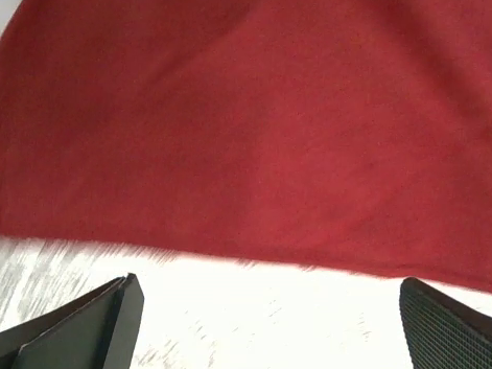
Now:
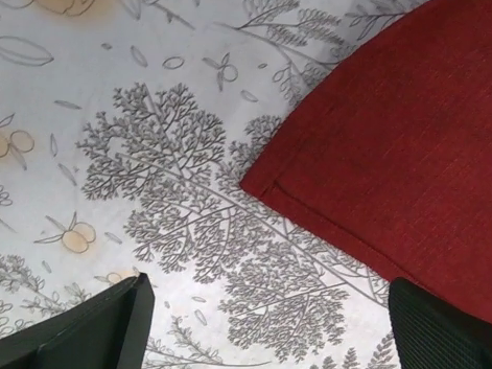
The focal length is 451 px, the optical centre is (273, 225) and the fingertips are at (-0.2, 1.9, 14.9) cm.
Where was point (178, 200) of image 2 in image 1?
out of view
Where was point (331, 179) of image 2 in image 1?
[46, 191]
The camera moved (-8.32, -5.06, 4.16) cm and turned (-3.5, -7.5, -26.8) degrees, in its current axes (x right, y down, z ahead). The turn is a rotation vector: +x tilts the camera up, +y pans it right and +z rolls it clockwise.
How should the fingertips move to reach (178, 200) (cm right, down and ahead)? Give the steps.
In image 1: out of view, so can't triangulate
Depth by eye: about 18.0 cm
Right of the camera = (x - centre x) * depth / focal length = (178 - 273) * 18.0 / 451 = -3.8 cm
Down from the camera = (y - centre y) * depth / focal length = (200 - 225) * 18.0 / 451 = -1.0 cm
Offset = (right, down, depth) - fingertips = (-3.8, -1.0, 18.0) - (-0.2, 1.9, 14.9) = (-3.6, -2.9, 3.1) cm
Between the fingers? no
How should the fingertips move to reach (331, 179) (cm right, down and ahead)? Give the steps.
In image 1: (46, 191)
Lens distortion: small
With the camera's turn undone = (46, 191) rotated by (3.5, 7.5, 26.8) degrees = (155, 84)
Disparity in x = 155 - 331 = -176 px
Pixels from centre = 155 - 273 = -118 px
Depth = (focal length * move right - pixels from centre * move ahead) / disparity = (451 * (-8.32) - (-118) * 4.16) / (-176) = (-3752.32 - (-490.88)) / (-176) = -3261.44 / (-176) = 18.5 cm
Right of the camera = (x - centre x) * depth / focal length = (331 - 273) * 18.5 / 451 = 2.4 cm
Down from the camera = (y - centre y) * depth / focal length = (179 - 225) * 18.5 / 451 = -1.9 cm
Offset = (right, down, depth) - fingertips = (2.4, -1.9, 18.5) - (-0.2, 1.9, 14.9) = (2.6, -3.8, 3.6) cm
Between the fingers? no
